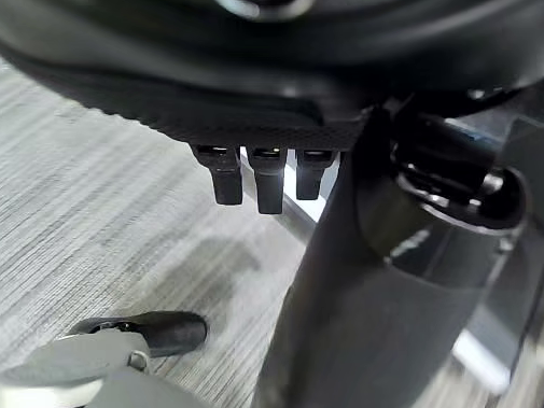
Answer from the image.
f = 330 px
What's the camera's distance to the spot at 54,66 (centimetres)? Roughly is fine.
7 centimetres.
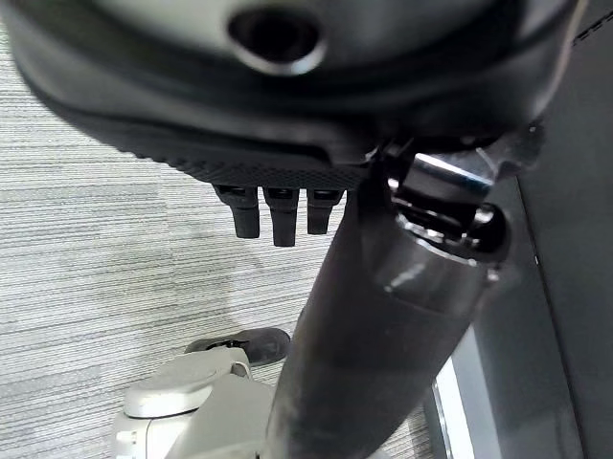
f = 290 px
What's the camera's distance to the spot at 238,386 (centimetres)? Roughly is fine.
23 centimetres.
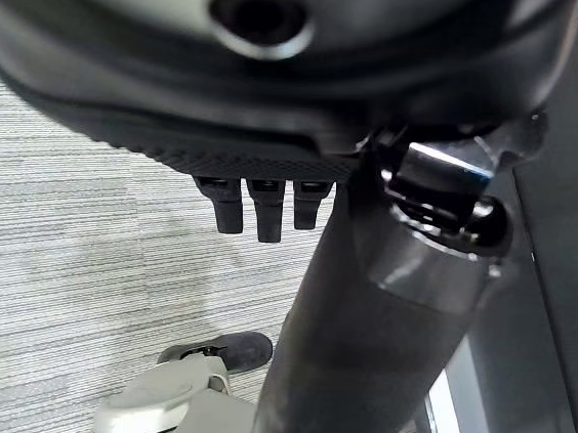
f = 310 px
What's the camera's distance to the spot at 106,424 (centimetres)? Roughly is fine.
22 centimetres.
